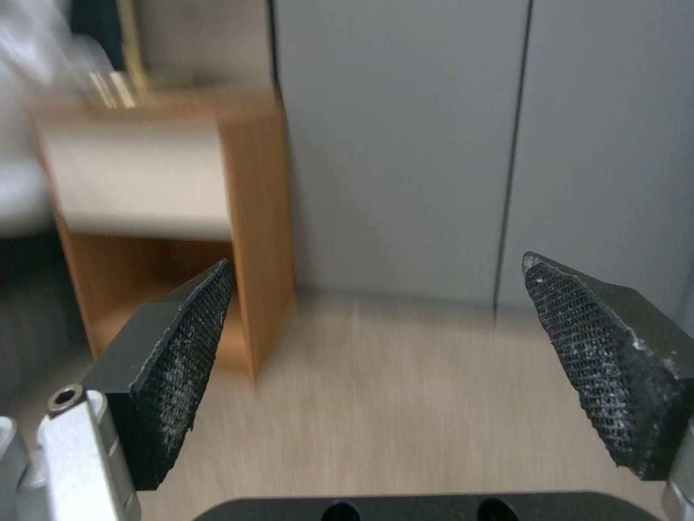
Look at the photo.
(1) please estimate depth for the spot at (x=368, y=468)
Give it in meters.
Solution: 0.557 m
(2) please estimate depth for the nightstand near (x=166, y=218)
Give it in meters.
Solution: 0.664 m
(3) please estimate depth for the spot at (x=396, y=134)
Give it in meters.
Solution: 0.818 m
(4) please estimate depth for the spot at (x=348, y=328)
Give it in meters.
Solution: 0.871 m
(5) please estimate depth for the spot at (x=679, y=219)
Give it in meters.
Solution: 0.725 m
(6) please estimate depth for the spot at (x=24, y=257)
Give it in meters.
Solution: 0.687 m
